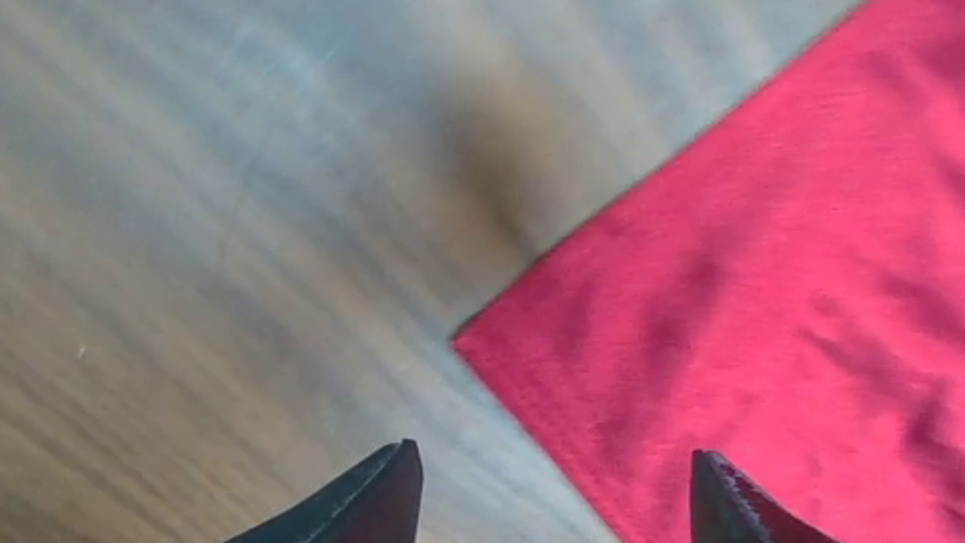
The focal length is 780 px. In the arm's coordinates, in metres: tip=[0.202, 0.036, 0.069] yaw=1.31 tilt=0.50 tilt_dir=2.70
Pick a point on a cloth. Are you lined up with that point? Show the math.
Cloth: at (923, 287)
Going straight down, the gripper lands at: (539, 355)
Offset right in the image: about 0.101 m
Offset up in the image: about 0.017 m
Image right, in the arm's axes = (cos(yaw), sin(yaw)) = (cos(1.31), sin(1.31)) = (0.258, 0.966)
Image up, in the arm's axes = (-sin(yaw), cos(yaw)) = (-0.966, 0.258)
Move = offset right * image right + offset up * image up = 0.101 * (0.258, 0.966) + 0.017 * (-0.966, 0.258) = (0.010, 0.102) m
Goal = tip + move = (0.202, 0.036) + (0.010, 0.102) = (0.212, 0.138) m
Distance to move = sqrt(0.010^2 + 0.102^2) = 0.102 m
Lined up (within 0.02 m)? 0.102 >= 0.02, so no
